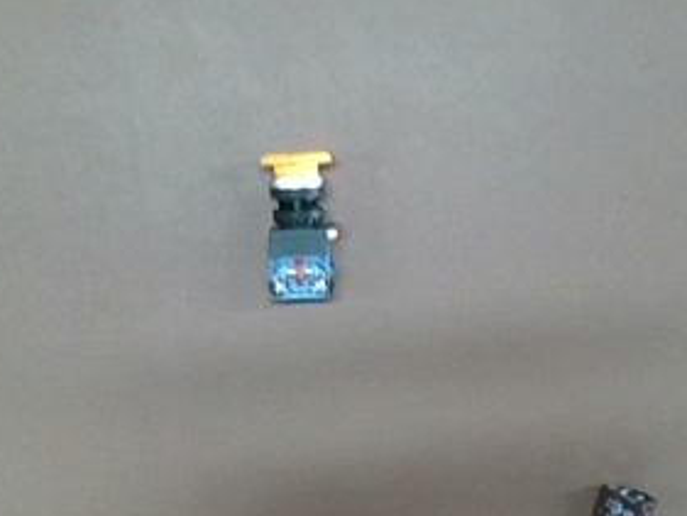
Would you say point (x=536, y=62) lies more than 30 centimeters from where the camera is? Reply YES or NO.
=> YES.
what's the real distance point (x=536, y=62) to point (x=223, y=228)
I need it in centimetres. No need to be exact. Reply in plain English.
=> Close to 20 centimeters.
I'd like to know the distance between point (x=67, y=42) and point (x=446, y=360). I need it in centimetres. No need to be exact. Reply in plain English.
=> Roughly 28 centimeters.
